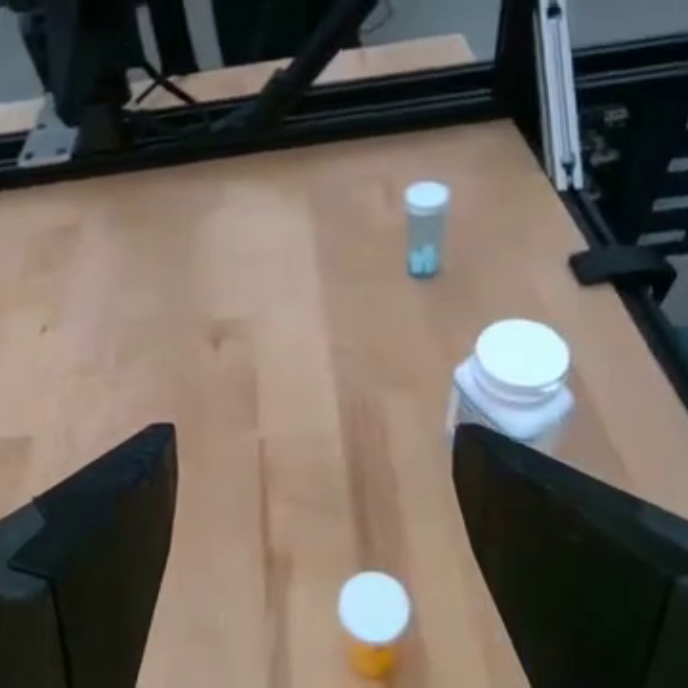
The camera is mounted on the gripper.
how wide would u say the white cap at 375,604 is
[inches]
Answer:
roughly 1.0 in
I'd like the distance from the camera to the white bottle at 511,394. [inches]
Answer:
roughly 10.4 in
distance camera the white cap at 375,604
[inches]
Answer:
roughly 9.0 in
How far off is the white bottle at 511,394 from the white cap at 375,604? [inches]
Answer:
roughly 4.2 in
